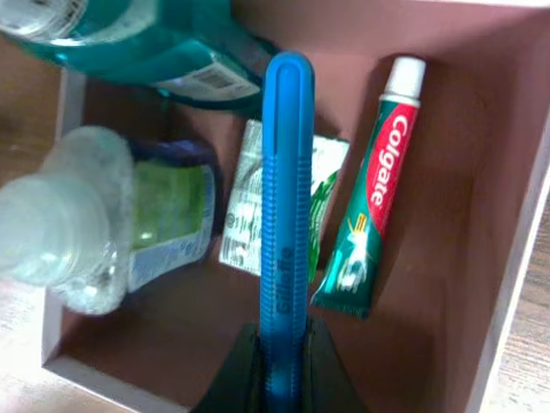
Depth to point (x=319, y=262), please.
0.225 m
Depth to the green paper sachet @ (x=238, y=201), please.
0.207 m
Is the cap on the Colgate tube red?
No, the cap is white.
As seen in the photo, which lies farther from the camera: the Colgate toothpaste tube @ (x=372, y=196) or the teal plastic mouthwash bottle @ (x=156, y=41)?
The Colgate toothpaste tube
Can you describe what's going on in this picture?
A dark gripper holds a long blue plastic item with ribbed edges, possibly a toothbrush, above an open box. Inside the box are a green and red Colgate tube, a green and white packet, a teal bottle and a clear bottle with a green label. The box rests on a wood-look surface.
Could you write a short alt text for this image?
A gripper holds a blue plastic item over an open box of toiletries.
